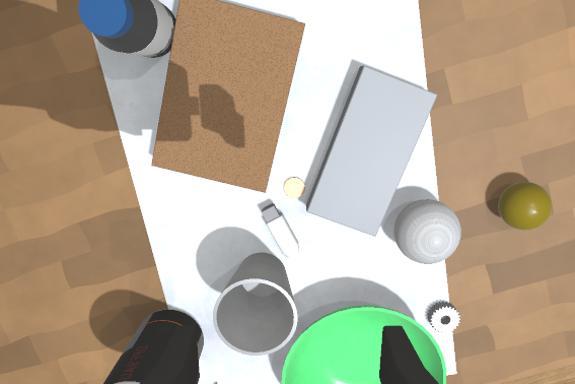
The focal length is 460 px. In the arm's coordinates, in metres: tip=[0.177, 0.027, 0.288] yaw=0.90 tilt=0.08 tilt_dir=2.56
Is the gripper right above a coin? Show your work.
Coin: pixel (294, 187)
Spot straight below the gripper: (291, 190)
Error right in the picture ≈ 0.003 m
Error up in the picture ≈ 0.003 m
Picture right, in the arm's axes = (cos(yaw), sin(yaw)) = (cos(0.90), sin(0.90)) = (0.622, 0.783)
Picture up, in the arm's axes = (-sin(yaw), cos(yaw)) = (-0.783, 0.622)
Move = error right × picture right + error up × picture up = 0.003 × (0.622, 0.783) + 0.003 × (-0.783, 0.622) = (0.000, 0.004) m
Goal = tip + move = (0.177, 0.027) + (0.000, 0.004) = (0.177, 0.031) m
Distance to move = √(0.000² + 0.004²) = 0.004 m
Lined up (within 0.02 m)? 0.004 < 0.02, so yes
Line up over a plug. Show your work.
Plug: pixel (280, 231)
Spot straight below the gripper: (291, 190)
Error right in the picture ≈ -0.010 m
Error up in the picture ≈ -0.034 m
Picture right, in the arm's axes = (cos(yaw), sin(yaw)) = (cos(0.90), sin(0.90)) = (0.622, 0.783)
Picture up, in the arm's axes = (-sin(yaw), cos(yaw)) = (-0.783, 0.622)
Move = error right × picture right + error up × picture up = -0.010 × (0.622, 0.783) + (-0.034) × (-0.783, 0.622) = (0.020, -0.029) m
Goal = tip + move = (0.177, 0.027) + (0.020, -0.029) = (0.197, -0.002) m
Distance to move = √(0.020² + (-0.029)²) = 0.035 m
Lined up before the move (within 0.02 m)? 0.035 ≥ 0.02, so no
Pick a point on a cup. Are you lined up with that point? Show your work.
Cup: pixel (257, 307)
Spot straight below the gripper: (291, 190)
Error right in the picture ≈ -0.031 m
Error up in the picture ≈ -0.107 m
Picture right, in the arm's axes = (cos(yaw), sin(yaw)) = (cos(0.90), sin(0.90)) = (0.622, 0.783)
Picture up, in the arm's axes = (-sin(yaw), cos(yaw)) = (-0.783, 0.622)
Move = error right × picture right + error up × picture up = -0.031 × (0.622, 0.783) + (-0.107) × (-0.783, 0.622) = (0.064, -0.091) m
Goal = tip + move = (0.177, 0.027) + (0.064, -0.091) = (0.241, -0.064) m
Distance to move = √(0.064² + (-0.091)²) = 0.111 m
Lined up (within 0.02 m)? 0.111 ≥ 0.02, so no
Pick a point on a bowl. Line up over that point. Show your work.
Bowl: pixel (349, 376)
Spot straight below the gripper: (291, 190)
Error right in the picture ≈ 0.060 m
Error up in the picture ≈ -0.193 m
Picture right, in the arm's axes = (cos(yaw), sin(yaw)) = (cos(0.90), sin(0.90)) = (0.622, 0.783)
Picture up, in the arm's axes = (-sin(yaw), cos(yaw)) = (-0.783, 0.622)
Move = error right × picture right + error up × picture up = 0.060 × (0.622, 0.783) + (-0.193) × (-0.783, 0.622) = (0.188, -0.073) m
Goal = tip + move = (0.177, 0.027) + (0.188, -0.073) = (0.365, -0.046) m
Distance to move = √(0.188² + (-0.073)²) = 0.202 m
Lined up before the move (within 0.02 m)? 0.202 ≥ 0.02, so no
